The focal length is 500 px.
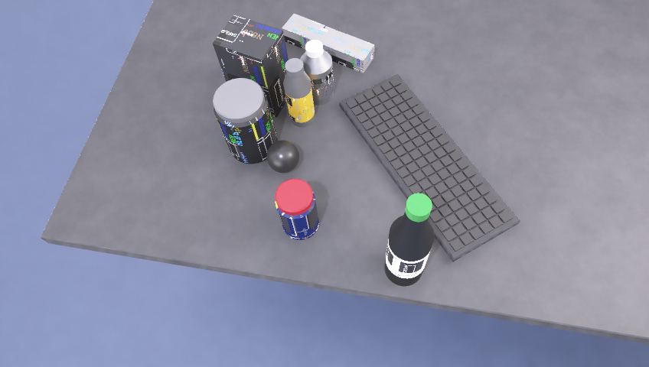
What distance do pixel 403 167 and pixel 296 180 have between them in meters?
0.211

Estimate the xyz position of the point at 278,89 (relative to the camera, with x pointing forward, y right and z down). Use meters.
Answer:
(0.905, -0.083, -0.170)

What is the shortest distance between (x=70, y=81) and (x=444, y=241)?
5.536 feet

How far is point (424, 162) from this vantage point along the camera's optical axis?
86.4 centimetres

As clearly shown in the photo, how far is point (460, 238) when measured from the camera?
0.796 metres

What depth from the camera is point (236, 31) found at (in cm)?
84.0

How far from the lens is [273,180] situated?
88.5 centimetres

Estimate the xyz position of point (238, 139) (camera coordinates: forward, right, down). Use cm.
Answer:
(82.7, -14.1, -7.2)

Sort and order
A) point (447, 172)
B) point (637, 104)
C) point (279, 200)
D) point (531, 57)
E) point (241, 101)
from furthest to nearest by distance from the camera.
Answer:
1. point (531, 57)
2. point (637, 104)
3. point (447, 172)
4. point (241, 101)
5. point (279, 200)

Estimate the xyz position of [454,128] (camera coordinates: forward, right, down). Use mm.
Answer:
(913, 236, -99)

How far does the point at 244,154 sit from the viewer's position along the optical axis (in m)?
0.870

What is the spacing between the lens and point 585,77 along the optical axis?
3.116 feet

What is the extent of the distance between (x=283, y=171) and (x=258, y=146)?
0.060 m

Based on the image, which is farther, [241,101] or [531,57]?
[531,57]

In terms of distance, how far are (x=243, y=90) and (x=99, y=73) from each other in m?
1.379

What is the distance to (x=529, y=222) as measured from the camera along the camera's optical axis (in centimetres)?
82.0

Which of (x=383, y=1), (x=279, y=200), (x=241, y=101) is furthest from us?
(x=383, y=1)

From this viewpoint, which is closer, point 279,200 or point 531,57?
point 279,200

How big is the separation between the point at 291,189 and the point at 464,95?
409mm

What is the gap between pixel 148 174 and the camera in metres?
0.905

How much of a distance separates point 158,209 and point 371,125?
40.2cm

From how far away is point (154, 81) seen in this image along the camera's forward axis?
100.7cm
